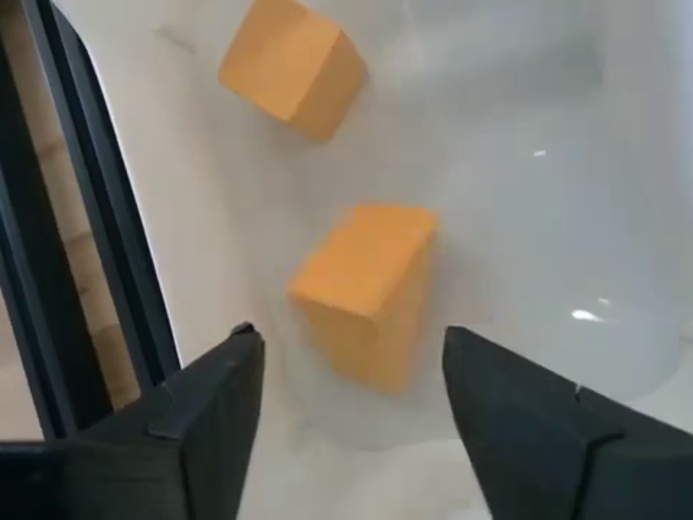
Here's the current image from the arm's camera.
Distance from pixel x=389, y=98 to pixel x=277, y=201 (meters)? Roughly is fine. The distance from pixel x=277, y=201 to pixel x=389, y=98 is 0.05 m.
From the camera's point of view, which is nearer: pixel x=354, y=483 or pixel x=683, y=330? Of pixel x=354, y=483 and pixel x=683, y=330, the lower depth value goes to pixel x=683, y=330.
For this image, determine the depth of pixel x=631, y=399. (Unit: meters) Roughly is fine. The estimated depth of pixel x=631, y=399 from the camera is 0.15 m.
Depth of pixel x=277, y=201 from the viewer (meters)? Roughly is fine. Measured from the camera, pixel x=277, y=201 is 0.17 m away.
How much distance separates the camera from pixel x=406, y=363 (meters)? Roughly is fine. Measured from the camera, pixel x=406, y=363 is 0.16 m away.
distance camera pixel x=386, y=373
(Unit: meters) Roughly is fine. Pixel x=386, y=373 has a depth from the camera of 0.15 m.
